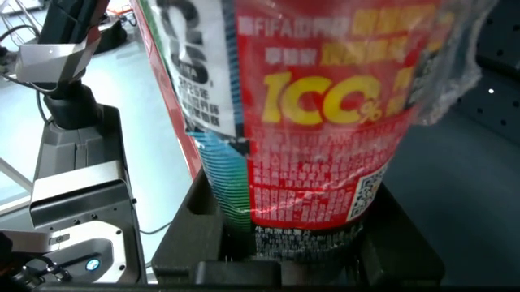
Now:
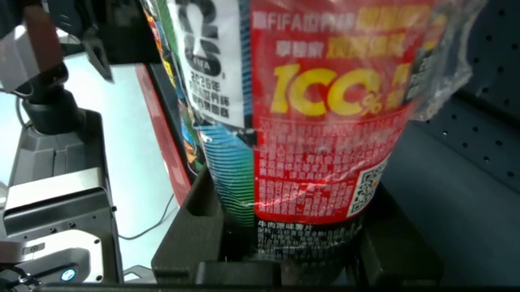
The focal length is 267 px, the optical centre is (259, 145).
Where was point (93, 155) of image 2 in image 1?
[112, 148]
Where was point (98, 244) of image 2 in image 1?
[120, 235]
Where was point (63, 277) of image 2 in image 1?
[88, 267]
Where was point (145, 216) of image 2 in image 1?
[164, 210]
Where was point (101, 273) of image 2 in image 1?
[123, 263]
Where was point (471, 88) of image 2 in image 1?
[510, 60]
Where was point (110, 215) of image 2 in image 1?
[130, 207]
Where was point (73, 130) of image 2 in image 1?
[92, 125]
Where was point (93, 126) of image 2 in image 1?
[111, 120]
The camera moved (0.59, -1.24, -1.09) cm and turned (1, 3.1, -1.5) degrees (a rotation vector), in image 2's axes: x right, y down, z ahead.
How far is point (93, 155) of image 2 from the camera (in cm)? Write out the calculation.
In image 1: (112, 148)
Lens distortion: small
Corrected for the turn = (112, 148) rotated by (-1, -3.1, 1.5) degrees = (92, 149)
Parallax in y = 149 - 155 = -6 px, too small to triangulate
Depth ≈ 52.7 cm
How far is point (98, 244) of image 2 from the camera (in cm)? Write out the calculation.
In image 1: (120, 235)
Lens distortion: small
Corrected for the turn = (120, 235) rotated by (-1, -3.1, 1.5) degrees = (98, 239)
Parallax in y = 239 - 244 = -5 px, too small to triangulate
Depth ≈ 41.2 cm
